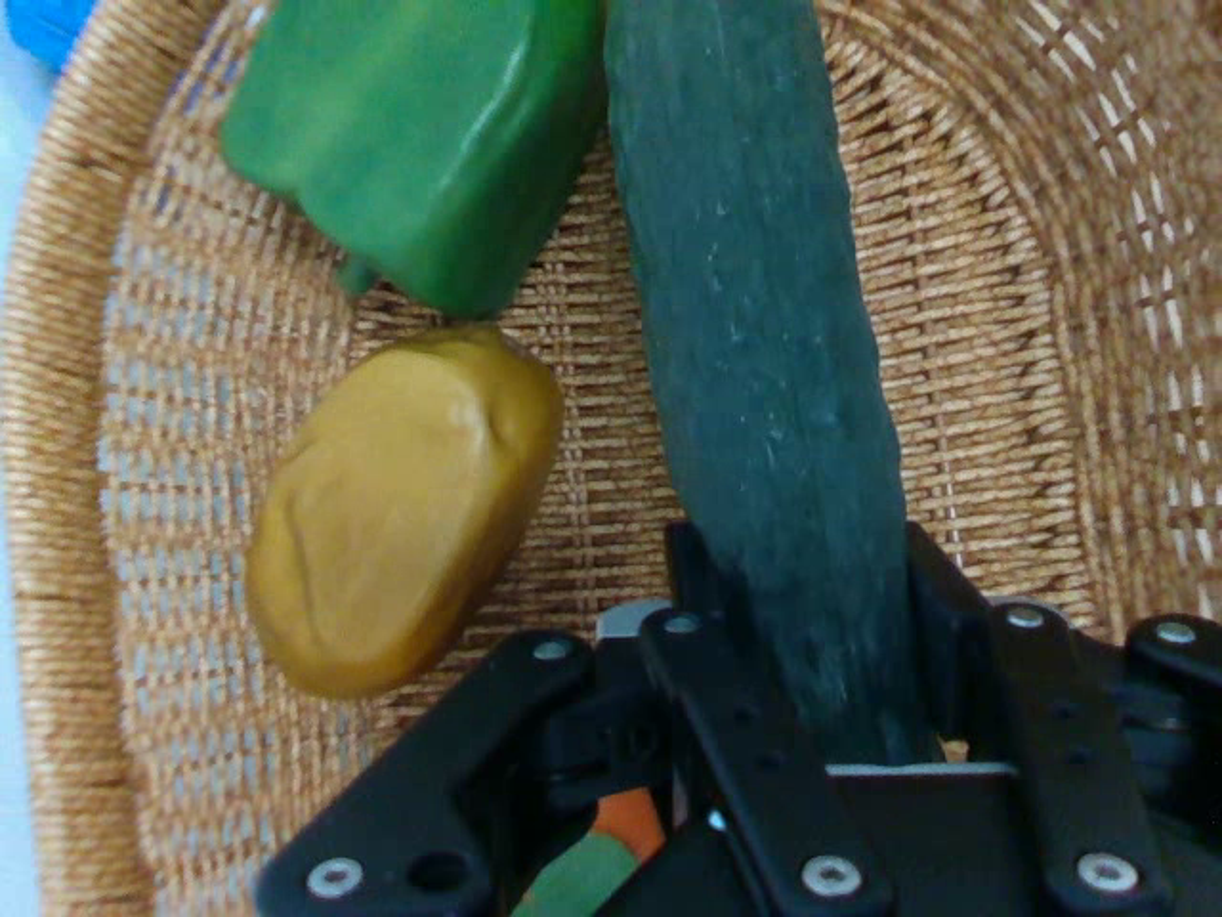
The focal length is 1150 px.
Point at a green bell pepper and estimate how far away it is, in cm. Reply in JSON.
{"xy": [411, 136], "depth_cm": 22.2}
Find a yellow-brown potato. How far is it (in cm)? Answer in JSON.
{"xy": [400, 509], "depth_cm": 23.3}
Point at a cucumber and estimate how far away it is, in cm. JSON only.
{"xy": [764, 362], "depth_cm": 16.5}
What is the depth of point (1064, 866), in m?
0.094
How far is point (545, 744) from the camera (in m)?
0.137
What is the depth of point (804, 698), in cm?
15.9
